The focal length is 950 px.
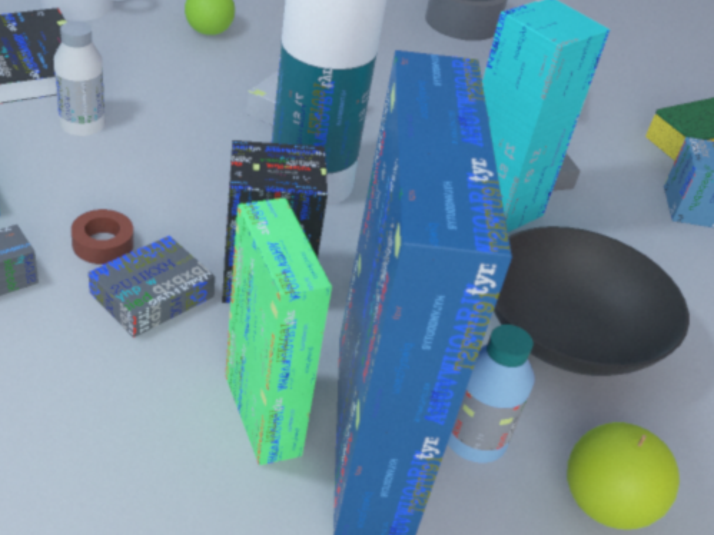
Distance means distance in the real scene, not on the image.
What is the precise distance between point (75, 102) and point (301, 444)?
46.0cm

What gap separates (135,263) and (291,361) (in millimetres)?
236

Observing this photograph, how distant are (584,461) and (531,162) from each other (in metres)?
0.318

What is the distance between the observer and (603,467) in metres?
0.672

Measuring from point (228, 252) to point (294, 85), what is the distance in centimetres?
17.9

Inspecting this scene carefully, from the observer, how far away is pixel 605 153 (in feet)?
3.567

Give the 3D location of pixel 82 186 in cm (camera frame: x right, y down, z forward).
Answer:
(-26.9, -8.0, 91.4)

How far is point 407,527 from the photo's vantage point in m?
0.648

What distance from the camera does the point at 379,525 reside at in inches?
25.50

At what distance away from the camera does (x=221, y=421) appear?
72.5 cm

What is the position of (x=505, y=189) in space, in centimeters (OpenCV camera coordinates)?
(14.0, -7.4, 91.7)

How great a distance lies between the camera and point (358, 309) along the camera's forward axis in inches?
26.46

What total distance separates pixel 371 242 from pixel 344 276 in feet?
0.773

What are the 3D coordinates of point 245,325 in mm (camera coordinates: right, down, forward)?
(-80, 41, 674)

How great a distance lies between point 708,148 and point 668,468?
0.440m

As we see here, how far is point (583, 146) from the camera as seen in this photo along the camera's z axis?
42.99 inches

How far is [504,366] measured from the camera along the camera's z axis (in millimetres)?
680

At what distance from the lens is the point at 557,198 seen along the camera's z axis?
39.78 inches
